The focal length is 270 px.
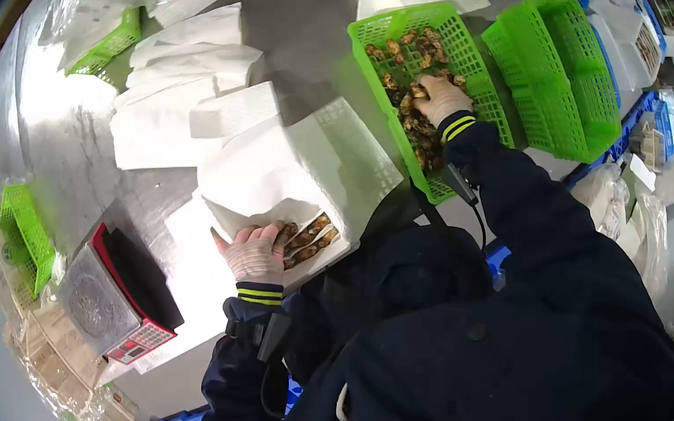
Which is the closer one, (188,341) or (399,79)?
(399,79)

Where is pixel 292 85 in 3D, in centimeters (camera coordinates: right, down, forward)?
(-8.7, -24.2, 47.9)

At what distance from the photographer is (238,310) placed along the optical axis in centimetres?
33.5

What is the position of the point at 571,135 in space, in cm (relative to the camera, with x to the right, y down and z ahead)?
(45.3, -15.9, 36.3)

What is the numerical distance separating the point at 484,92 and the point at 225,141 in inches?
18.77

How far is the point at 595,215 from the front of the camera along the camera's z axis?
3.356ft

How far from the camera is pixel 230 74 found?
42.7cm

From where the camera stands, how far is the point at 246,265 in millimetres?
371

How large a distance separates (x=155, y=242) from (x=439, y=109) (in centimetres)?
62.7

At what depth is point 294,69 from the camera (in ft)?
1.56

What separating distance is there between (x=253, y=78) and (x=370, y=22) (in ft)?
0.80

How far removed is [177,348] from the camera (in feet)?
1.82

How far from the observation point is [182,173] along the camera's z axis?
480mm

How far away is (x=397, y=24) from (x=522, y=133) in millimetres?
389

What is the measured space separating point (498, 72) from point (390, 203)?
42.3 cm

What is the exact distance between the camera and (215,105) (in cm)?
42.4

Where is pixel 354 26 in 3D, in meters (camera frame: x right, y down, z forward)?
(0.024, -0.304, 0.370)

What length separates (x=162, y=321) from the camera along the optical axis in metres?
0.50

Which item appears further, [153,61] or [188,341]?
[188,341]

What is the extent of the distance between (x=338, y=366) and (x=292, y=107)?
0.44 metres

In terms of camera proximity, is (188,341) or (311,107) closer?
(311,107)
